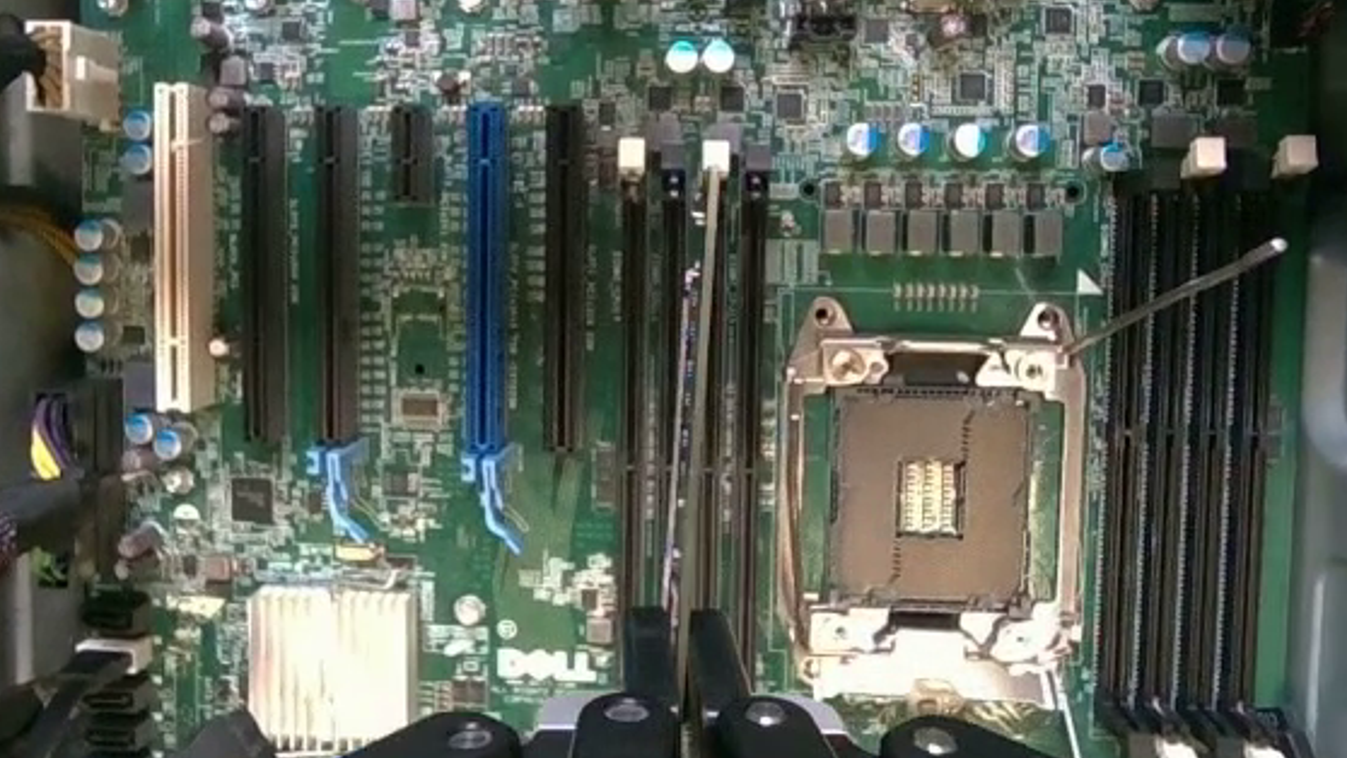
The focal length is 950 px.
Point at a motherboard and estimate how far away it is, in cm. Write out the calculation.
Position in the image: (539, 293)
Opposite edges: (79, 302), (1295, 348)
Span in pixels = sqrt((1295 - 79)**2 + (348 - 302)**2) = 1217 px
True span ~ 31.8 cm
Distance = focal length * true span / span in pixels = 950 * 31.8 / 1217 = 24.8 cm
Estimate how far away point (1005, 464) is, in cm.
24.5
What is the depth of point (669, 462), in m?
0.25
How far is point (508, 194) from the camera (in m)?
0.25
